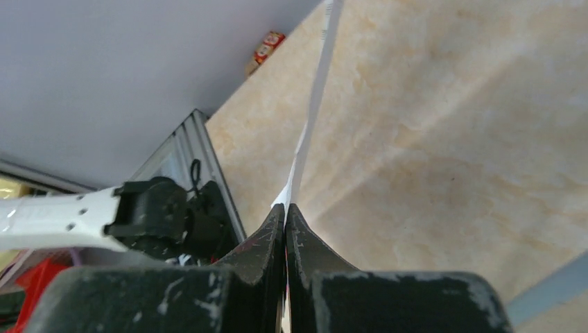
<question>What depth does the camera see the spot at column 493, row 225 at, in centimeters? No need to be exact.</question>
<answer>I'd say 26 centimeters.</answer>
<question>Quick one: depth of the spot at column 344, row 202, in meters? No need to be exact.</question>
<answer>Roughly 0.35 meters.</answer>
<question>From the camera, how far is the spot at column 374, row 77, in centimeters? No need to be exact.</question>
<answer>Close to 40 centimeters.</answer>
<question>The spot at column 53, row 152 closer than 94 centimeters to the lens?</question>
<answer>Yep.</answer>
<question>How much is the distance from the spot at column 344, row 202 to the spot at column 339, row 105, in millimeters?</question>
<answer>It's about 141 millimeters.</answer>
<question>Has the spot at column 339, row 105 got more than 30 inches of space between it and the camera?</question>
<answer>Nope.</answer>
